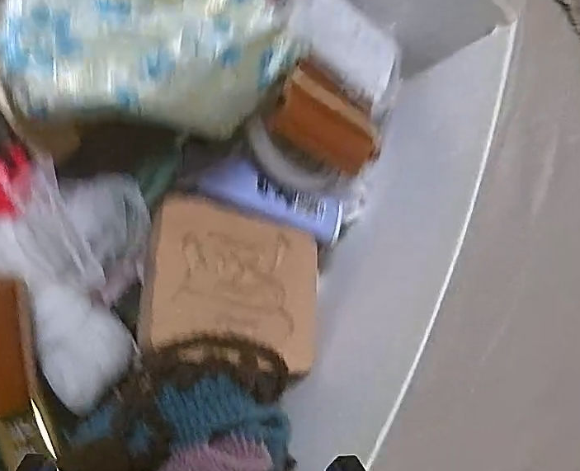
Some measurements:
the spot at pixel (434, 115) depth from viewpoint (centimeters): 26
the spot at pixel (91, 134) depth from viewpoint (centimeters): 19
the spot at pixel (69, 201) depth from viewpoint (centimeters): 16
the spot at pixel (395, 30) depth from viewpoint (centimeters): 28
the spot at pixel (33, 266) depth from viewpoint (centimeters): 16
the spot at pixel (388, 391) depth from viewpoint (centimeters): 19
